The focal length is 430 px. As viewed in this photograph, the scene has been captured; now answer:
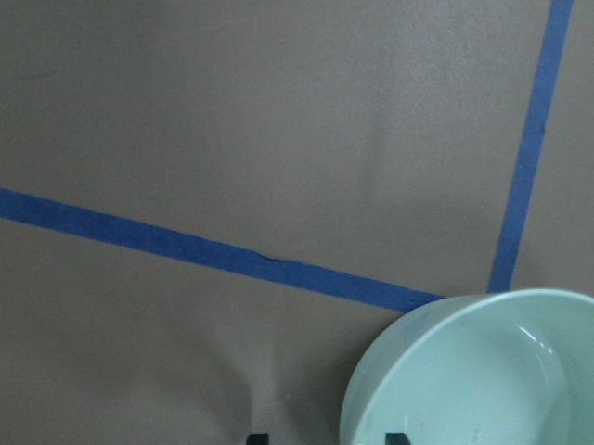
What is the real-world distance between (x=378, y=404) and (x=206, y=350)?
0.069 metres

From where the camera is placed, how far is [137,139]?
15.3cm

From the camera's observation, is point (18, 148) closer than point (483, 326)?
Yes

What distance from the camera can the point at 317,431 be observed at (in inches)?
6.55

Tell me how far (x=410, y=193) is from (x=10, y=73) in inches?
5.85

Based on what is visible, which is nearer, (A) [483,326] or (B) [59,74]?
(B) [59,74]

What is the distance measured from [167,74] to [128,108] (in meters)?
0.018

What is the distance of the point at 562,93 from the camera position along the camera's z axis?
17.6 cm

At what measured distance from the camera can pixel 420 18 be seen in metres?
0.166

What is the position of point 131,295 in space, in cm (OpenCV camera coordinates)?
(-5.9, 2.5, 15.4)

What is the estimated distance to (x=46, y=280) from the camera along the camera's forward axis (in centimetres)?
15.0

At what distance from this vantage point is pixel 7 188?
0.147m

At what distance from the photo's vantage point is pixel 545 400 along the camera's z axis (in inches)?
6.88

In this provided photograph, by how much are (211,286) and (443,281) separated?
3.57 inches

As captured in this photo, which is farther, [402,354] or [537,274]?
[537,274]

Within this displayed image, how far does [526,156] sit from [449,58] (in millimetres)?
50

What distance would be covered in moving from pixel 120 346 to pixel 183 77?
9.9 centimetres

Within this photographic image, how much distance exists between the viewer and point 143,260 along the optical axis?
0.154 metres

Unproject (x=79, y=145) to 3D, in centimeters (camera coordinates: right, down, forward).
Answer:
(-7.6, -2.8, 15.0)

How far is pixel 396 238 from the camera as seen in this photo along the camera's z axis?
0.552 feet

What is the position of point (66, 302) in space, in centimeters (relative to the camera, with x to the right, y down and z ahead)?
(-8.1, 2.8, 15.1)
